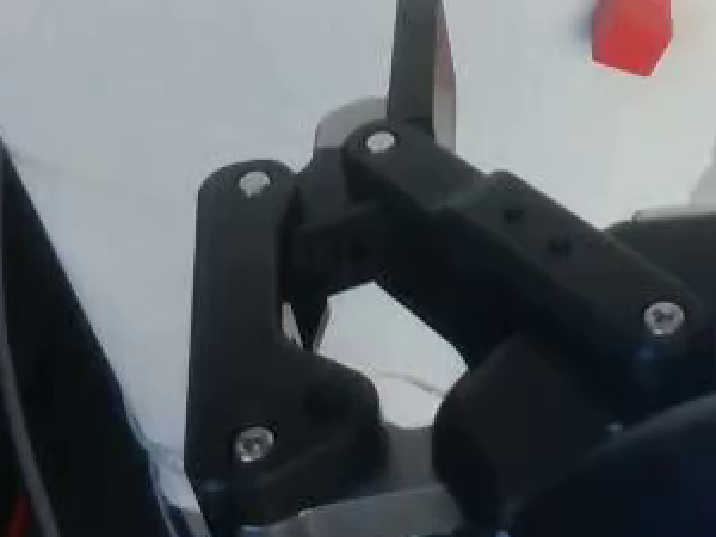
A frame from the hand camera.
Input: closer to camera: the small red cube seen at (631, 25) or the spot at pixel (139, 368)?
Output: small red cube seen at (631, 25)
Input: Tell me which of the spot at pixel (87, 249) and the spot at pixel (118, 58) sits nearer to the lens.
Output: spot at pixel (118, 58)
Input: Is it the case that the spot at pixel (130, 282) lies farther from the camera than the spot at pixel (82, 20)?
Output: Yes.
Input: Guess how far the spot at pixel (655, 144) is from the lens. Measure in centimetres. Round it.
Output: 72
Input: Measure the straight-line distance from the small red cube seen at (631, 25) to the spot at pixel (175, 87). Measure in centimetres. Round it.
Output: 23
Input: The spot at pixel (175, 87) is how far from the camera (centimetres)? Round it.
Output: 72
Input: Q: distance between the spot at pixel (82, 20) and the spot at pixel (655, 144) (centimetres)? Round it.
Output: 29
